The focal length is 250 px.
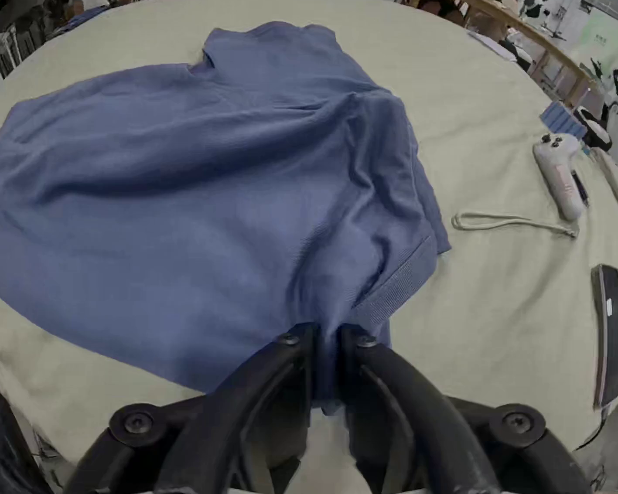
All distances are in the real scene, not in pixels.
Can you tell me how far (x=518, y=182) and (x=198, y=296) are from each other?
0.286 m

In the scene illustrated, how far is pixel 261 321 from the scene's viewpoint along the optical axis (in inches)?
4.48

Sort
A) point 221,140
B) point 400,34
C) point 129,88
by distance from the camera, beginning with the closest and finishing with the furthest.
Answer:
point 221,140, point 129,88, point 400,34

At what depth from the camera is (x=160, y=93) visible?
164 millimetres

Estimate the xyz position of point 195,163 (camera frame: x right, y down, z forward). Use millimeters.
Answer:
(-69, -48, 134)

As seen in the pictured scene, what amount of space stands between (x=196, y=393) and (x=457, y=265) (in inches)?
6.52

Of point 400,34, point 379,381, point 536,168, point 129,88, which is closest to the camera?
point 379,381

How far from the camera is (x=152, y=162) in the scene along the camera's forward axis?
12.9cm

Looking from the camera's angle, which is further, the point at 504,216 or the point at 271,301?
the point at 504,216

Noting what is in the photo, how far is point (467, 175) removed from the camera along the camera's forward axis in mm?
176

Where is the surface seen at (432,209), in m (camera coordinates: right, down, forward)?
(0.083, -0.024, 0.151)

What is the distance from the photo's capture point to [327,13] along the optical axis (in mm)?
345

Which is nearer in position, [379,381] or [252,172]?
[379,381]

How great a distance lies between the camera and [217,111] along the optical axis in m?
0.157

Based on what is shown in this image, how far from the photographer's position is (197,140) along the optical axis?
0.442ft

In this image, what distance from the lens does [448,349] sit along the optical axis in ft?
0.395

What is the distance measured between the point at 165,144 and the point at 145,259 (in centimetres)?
7.2

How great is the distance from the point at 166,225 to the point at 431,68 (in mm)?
382

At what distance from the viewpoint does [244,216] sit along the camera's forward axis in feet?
0.430

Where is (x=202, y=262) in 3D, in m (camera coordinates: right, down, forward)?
(-0.055, 0.009, 0.121)

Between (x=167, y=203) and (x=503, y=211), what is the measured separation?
24.9 centimetres

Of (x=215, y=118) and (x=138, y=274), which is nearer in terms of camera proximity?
(x=138, y=274)

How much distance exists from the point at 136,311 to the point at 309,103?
172 millimetres
